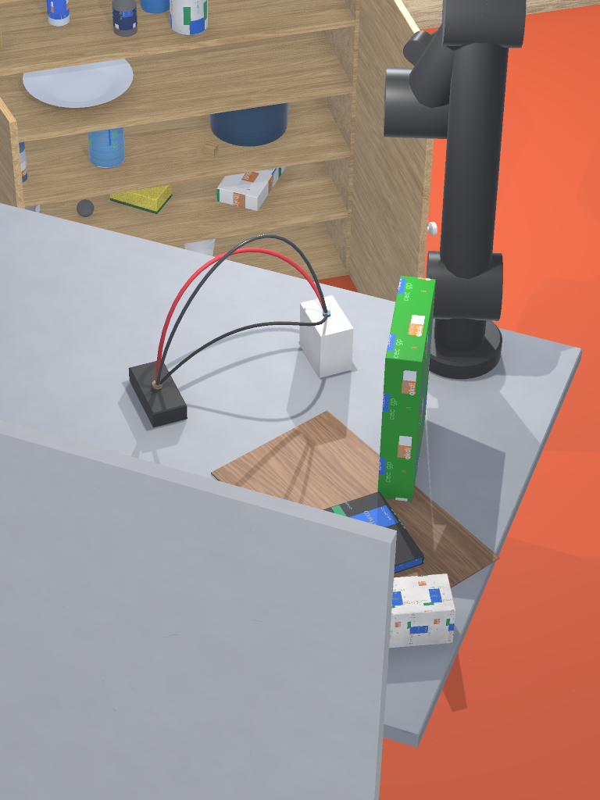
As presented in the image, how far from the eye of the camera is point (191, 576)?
2.367m

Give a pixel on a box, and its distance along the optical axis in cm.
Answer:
(405, 387), 294.3 cm

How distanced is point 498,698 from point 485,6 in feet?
4.351

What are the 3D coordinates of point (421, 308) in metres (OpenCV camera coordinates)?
(0.174, -0.131, 2.991)

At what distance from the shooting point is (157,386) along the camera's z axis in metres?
3.224

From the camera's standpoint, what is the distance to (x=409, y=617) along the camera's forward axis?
2.849m

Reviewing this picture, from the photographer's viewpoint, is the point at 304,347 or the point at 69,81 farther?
the point at 69,81

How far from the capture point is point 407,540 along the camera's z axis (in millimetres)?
3014

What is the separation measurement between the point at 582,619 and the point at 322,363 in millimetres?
886

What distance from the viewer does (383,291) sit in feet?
14.225

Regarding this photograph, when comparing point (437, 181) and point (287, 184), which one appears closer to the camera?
point (287, 184)

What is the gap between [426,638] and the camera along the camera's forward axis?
2883mm

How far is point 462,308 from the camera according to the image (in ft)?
10.563

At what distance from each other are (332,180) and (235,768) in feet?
7.176

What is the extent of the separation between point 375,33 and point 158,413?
3.907 feet

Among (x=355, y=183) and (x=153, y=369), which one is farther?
(x=355, y=183)

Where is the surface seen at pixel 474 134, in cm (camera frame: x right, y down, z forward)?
(25.8, -39.2, 307.7)

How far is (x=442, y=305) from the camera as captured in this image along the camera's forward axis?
321.6cm
